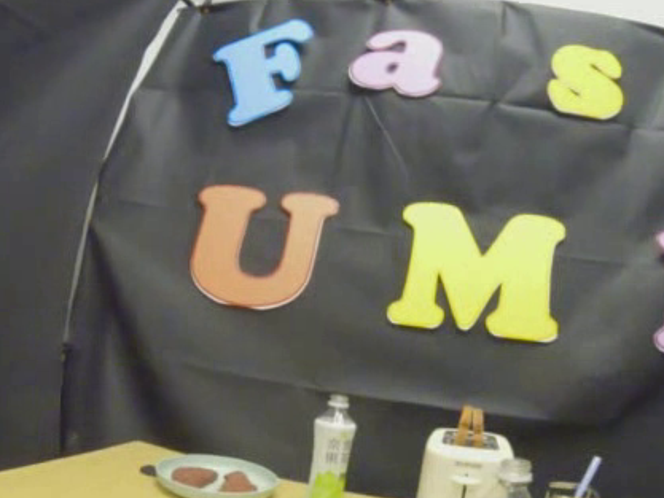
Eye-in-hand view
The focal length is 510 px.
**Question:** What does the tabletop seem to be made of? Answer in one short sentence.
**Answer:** It seems to be made of light-coloured wood.

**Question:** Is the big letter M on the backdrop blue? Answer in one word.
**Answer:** Yellow

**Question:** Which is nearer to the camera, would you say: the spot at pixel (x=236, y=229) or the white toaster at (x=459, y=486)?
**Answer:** the white toaster at (x=459, y=486)

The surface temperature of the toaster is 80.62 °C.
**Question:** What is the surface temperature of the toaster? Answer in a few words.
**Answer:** 80.62 °C

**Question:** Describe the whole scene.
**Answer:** Large colourful letters are fixed to a dark, wrinkled backdrop. Below them is a table with a plate holding two brown pieces, a bottle, a toaster with something brown sticking out of its top, and a few other items at the right.

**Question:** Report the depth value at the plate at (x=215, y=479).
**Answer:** 76.8 centimetres

